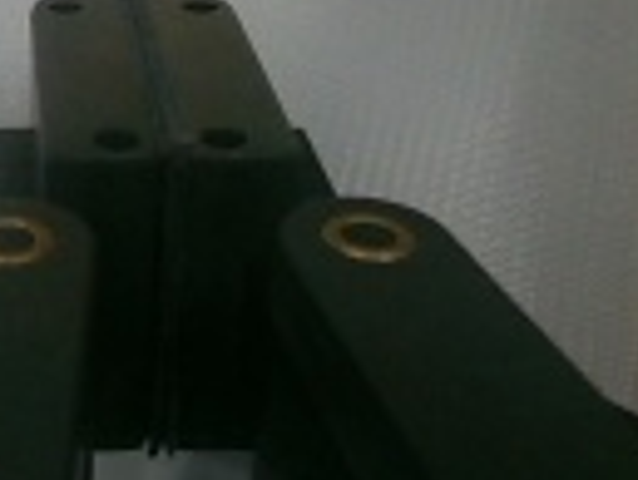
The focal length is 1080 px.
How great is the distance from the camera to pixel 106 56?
74 millimetres

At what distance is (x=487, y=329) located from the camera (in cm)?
5.5

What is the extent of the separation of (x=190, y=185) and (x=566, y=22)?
0.239 feet

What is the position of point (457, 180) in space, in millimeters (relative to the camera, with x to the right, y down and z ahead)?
(13, -6, 116)

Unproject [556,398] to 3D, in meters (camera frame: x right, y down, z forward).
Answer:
(0.010, 0.007, 0.052)

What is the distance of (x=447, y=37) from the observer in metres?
0.12

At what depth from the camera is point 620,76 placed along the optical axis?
123 mm

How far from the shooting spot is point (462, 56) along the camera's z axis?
120 millimetres

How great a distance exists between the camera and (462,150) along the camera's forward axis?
0.385 ft

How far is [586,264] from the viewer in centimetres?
11.6

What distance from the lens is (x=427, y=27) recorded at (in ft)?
0.40

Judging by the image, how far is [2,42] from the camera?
0.352ft

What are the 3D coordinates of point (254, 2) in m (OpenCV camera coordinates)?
(-0.007, -0.026, 0.116)

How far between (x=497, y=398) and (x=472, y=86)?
7.3cm
